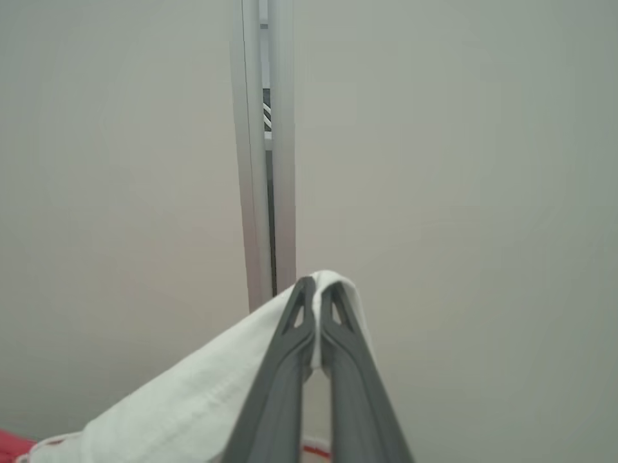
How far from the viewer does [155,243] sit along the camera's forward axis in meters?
0.488

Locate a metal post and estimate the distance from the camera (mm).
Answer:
[256, 163], 445 mm

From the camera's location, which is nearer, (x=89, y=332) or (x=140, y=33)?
(x=140, y=33)

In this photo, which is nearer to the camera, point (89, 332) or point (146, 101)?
point (146, 101)

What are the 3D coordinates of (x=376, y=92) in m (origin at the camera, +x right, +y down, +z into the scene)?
(0.084, -0.172, 0.392)

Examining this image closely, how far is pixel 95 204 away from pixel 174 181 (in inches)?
5.25

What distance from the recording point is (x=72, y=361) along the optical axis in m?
0.571

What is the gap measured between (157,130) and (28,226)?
0.904ft

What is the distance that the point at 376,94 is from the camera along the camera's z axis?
1.289 feet

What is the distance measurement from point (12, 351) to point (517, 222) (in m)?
0.873

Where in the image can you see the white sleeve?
[194,399]

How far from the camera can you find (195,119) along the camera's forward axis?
0.428 meters

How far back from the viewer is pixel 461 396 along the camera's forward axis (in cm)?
50.7

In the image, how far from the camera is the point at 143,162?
1.483 feet

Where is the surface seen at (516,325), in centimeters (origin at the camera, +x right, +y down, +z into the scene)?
(30.3, 13.7, 45.7)

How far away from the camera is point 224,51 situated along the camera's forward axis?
400 mm

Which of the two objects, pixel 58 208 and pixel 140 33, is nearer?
pixel 140 33

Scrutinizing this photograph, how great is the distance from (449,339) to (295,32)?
0.478 m

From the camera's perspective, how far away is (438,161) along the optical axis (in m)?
0.406
